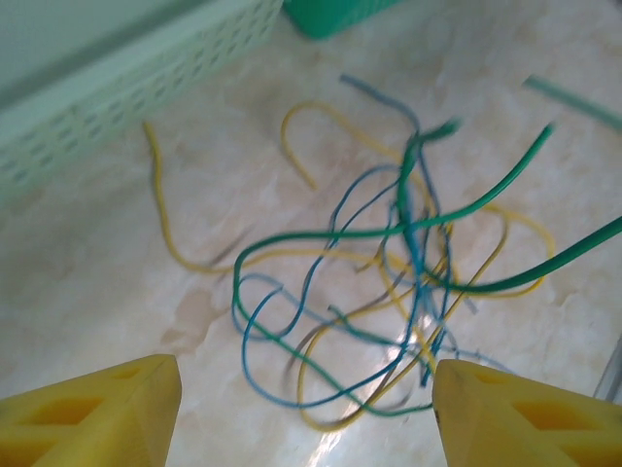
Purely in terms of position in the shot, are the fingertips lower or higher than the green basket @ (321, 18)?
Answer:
Lower.
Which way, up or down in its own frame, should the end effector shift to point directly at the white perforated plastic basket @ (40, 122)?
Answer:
Up.
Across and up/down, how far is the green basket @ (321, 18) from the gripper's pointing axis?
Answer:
Right by 0.9 centimeters, up by 9.3 centimeters.
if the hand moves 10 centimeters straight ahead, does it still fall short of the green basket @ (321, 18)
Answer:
Yep.
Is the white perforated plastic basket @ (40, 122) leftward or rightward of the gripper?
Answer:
Left.
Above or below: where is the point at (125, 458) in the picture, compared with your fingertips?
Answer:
Below.
